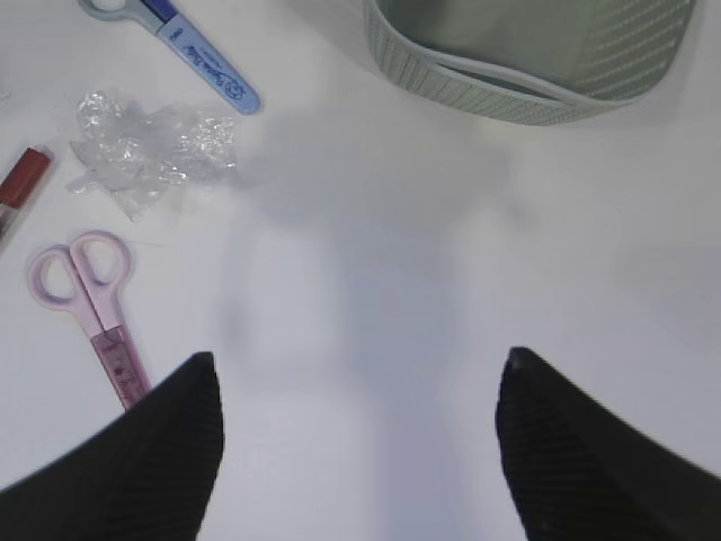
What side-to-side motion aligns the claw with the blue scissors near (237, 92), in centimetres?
Around 6.5 cm to the left.
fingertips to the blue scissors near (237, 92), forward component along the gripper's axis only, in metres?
The blue scissors near (237, 92) is 0.230 m ahead.
